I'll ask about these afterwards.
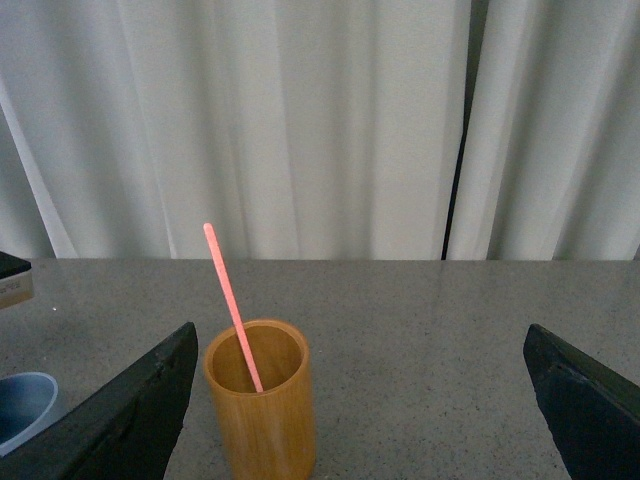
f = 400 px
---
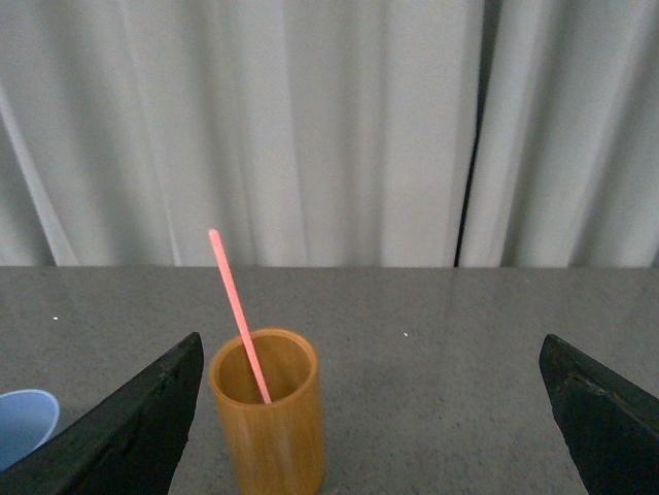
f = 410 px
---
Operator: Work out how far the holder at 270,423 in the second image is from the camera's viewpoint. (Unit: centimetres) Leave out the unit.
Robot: 26.1
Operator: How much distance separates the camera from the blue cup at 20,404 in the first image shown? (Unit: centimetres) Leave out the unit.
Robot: 31.1
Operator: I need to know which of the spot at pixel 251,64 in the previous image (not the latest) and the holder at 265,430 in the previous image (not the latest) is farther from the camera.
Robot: spot at pixel 251,64 in the previous image (not the latest)
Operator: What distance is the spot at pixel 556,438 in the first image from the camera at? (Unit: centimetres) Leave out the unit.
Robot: 8.8
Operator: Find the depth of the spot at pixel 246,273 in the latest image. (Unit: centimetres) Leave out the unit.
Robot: 63.2
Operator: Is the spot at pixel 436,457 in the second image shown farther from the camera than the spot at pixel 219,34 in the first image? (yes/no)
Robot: no
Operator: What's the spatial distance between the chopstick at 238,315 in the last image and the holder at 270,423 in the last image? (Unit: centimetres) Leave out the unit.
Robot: 8.4
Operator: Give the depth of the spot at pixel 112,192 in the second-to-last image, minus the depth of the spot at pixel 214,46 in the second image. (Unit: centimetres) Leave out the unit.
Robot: 11.1
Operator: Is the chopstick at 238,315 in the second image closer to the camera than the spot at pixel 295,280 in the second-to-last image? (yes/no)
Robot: yes
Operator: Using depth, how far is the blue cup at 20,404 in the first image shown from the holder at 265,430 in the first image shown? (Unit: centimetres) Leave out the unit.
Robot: 20.2
